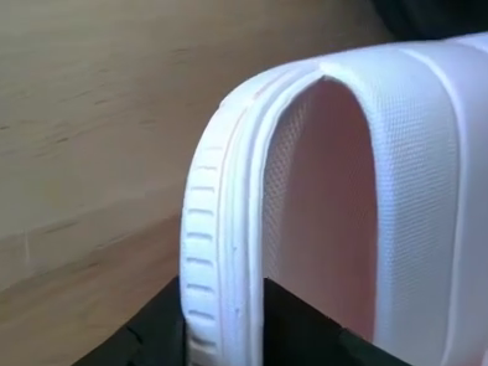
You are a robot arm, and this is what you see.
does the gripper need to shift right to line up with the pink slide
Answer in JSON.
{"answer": true}

